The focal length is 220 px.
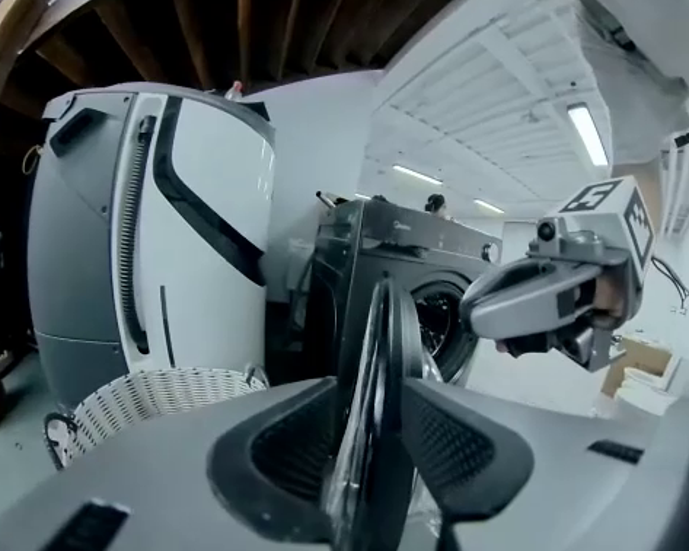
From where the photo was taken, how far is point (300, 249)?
1495 millimetres

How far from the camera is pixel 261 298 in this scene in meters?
0.605

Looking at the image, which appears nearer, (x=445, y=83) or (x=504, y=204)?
(x=445, y=83)

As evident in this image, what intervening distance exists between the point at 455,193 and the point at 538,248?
221.46 inches

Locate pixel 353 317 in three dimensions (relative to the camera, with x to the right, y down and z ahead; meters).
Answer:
(0.021, 0.104, 0.545)

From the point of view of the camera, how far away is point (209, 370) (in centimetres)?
46.5

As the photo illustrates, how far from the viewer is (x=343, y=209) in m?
0.632

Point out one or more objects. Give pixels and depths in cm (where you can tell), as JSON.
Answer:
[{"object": "grey washing machine", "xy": [461, 261], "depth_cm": 61.4}, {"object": "basket", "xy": [147, 407]}, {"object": "tall white appliance", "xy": [175, 229], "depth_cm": 41.0}]

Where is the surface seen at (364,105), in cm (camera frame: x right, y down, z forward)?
(15.7, -160.0, 175.7)

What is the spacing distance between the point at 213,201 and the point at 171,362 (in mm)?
381

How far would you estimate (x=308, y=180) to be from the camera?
5.838 ft

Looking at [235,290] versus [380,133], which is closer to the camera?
[235,290]

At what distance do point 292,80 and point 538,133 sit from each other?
2.937 meters

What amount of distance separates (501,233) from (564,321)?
24.083 ft

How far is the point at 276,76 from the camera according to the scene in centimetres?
131.1

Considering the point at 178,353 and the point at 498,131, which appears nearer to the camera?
the point at 178,353

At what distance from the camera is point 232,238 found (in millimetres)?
494

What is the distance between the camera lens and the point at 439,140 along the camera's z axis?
2.897 m
